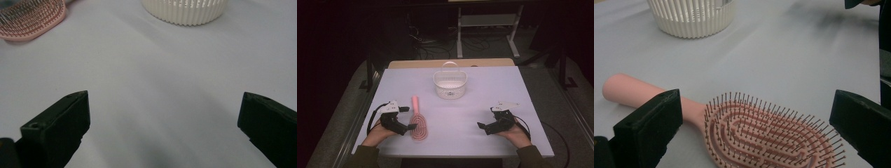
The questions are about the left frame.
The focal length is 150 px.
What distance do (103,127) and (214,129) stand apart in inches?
4.32

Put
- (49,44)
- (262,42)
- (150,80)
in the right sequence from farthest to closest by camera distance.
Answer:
(49,44)
(262,42)
(150,80)

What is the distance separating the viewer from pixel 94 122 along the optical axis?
0.158 meters

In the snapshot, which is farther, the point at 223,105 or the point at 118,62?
the point at 118,62

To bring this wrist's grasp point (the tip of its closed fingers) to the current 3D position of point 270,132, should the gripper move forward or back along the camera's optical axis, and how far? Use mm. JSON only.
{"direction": "back", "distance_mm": 44}

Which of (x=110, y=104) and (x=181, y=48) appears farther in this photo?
(x=181, y=48)

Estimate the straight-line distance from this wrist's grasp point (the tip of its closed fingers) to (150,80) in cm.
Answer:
7.3

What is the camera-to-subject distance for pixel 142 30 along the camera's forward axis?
9.34 inches

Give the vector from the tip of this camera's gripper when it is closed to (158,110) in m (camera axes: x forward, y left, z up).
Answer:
(0.049, -0.002, -0.022)

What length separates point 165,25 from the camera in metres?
0.241

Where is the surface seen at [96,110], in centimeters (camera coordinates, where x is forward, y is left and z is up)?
(16.5, 5.6, -2.9)

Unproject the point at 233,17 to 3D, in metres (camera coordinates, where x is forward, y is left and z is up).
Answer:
(0.244, -0.138, 0.108)

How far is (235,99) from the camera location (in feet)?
0.537

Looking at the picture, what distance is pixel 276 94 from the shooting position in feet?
0.539

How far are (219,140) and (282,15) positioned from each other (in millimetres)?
239

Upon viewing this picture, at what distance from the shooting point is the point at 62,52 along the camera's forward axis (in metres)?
0.220

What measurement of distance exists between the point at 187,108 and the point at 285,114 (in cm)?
10.0

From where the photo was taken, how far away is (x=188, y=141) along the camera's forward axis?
5.60 inches

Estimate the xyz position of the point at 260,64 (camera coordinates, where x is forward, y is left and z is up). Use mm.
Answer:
(188, -140, 24)

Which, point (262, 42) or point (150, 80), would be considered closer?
point (150, 80)

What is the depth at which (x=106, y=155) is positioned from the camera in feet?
0.457

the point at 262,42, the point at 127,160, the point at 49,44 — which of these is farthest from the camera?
the point at 49,44

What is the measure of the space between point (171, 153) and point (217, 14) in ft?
0.684

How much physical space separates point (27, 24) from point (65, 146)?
0.270 m

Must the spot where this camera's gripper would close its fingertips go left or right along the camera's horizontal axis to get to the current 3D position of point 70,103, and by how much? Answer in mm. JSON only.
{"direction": "left", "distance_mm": 46}

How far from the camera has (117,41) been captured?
22.6cm

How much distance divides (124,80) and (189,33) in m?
0.122
